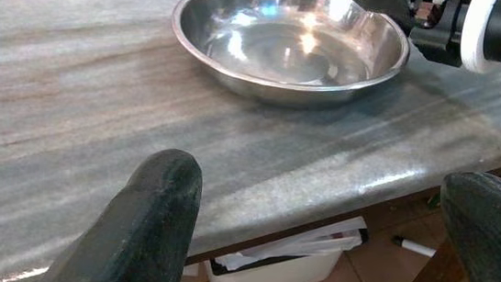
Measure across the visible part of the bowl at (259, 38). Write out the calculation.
Real size: about 14.0 cm
Endpoints: (171, 27), (407, 58)
Size in the image = sqrt((407 - 171)^2 + (58 - 27)^2) = 238 px
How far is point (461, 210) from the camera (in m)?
0.090
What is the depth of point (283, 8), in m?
0.283
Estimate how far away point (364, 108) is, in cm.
21.9
